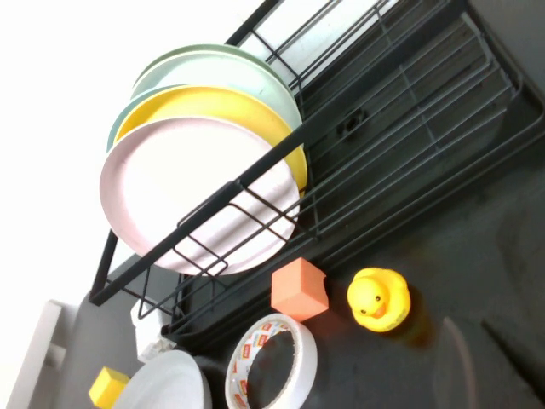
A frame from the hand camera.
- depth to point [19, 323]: 957 mm
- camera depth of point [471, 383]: 327 mm
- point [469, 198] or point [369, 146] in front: point [469, 198]
